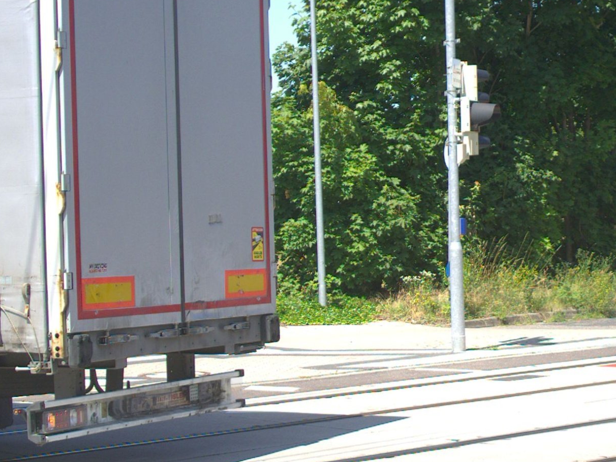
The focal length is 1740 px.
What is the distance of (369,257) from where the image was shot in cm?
2834

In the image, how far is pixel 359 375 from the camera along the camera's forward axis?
60.0 feet

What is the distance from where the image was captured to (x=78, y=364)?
37.5 feet

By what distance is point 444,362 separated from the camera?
19417 mm

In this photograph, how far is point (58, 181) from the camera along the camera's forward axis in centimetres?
1069

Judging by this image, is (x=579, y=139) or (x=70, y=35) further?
(x=579, y=139)

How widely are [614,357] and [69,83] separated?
35.4ft

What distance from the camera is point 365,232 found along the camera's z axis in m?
28.3

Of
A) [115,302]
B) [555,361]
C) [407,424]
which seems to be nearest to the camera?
[115,302]

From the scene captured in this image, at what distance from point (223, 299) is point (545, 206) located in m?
18.9

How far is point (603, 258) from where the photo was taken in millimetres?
29609

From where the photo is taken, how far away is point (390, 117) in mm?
28893

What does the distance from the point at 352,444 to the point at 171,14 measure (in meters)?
3.85

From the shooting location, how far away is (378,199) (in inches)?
1119

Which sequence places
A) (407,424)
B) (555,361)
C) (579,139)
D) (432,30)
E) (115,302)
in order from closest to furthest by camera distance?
(115,302) → (407,424) → (555,361) → (432,30) → (579,139)

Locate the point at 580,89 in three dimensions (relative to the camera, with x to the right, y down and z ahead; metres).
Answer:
(4.65, -2.42, 29.71)

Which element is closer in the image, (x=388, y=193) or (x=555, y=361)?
(x=555, y=361)

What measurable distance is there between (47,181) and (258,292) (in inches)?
73.0

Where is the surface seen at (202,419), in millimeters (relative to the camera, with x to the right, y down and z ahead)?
(-720, 1266, 11818)

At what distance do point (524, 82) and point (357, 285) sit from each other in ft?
15.7

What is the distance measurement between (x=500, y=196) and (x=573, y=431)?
16.2m

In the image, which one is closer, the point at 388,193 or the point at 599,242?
the point at 388,193

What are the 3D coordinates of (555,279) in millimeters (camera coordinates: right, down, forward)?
(4153, 808, 29069)
